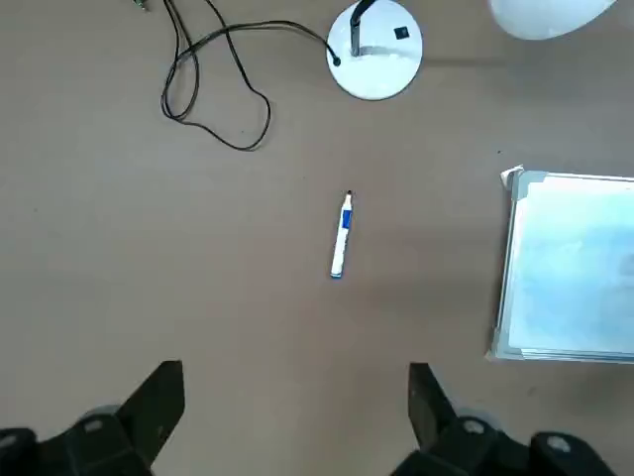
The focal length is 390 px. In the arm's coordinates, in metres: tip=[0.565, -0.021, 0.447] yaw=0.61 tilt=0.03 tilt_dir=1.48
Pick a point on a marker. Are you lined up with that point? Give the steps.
Marker: pixel (340, 234)
Going straight down, the gripper lands at: (313, 245)
Error right in the picture: about 0.041 m
Error up in the picture: about 0.017 m
Picture right, in the arm's axes = (cos(yaw), sin(yaw)) = (cos(0.61), sin(0.61)) = (0.820, 0.573)
Picture up, in the arm's axes = (-sin(yaw), cos(yaw)) = (-0.573, 0.820)
Move = error right * picture right + error up * picture up = 0.041 * (0.820, 0.573) + 0.017 * (-0.573, 0.820) = (0.024, 0.037) m
New position = tip + move = (0.565, -0.021) + (0.024, 0.037) = (0.589, 0.016) m
Length of the move = sqrt(0.024^2 + 0.037^2) = 0.044 m
Lined up (within 0.02 m)? 0.044 >= 0.02, so no
